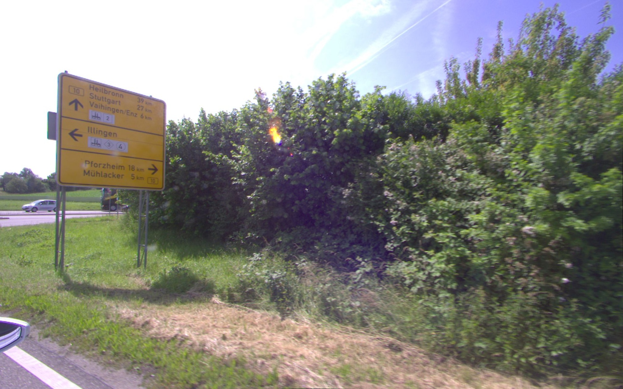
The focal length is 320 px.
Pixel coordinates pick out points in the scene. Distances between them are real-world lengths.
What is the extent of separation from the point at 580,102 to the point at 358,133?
435 centimetres

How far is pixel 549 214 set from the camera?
4.31 metres

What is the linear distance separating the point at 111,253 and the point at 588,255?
11858 millimetres

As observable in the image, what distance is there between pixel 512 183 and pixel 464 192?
0.92m

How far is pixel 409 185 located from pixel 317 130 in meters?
2.65

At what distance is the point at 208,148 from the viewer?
36.7 ft

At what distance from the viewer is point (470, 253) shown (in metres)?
4.58

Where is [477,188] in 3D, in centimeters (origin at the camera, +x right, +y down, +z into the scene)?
(276, -19, 529)

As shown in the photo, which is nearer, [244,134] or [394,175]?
[394,175]

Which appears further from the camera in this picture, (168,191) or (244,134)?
(168,191)

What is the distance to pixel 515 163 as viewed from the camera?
16.5 ft

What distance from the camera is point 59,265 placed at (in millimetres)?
7576

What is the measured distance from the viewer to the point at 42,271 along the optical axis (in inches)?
286

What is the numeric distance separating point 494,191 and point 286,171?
4734 millimetres

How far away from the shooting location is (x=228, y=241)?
9.33 metres

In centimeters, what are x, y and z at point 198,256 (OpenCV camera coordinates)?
(-333, 157, 937)

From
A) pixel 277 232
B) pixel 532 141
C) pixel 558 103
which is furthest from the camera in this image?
pixel 277 232

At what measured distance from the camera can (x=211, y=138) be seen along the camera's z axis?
11.3 meters

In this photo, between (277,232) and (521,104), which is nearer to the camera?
(521,104)

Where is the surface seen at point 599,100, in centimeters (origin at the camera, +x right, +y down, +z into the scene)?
(537, -179, 595)

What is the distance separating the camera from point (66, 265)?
27.4 feet

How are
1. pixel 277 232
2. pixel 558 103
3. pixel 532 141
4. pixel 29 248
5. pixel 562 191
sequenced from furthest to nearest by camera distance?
pixel 29 248, pixel 277 232, pixel 558 103, pixel 532 141, pixel 562 191

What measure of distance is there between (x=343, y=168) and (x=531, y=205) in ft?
14.5
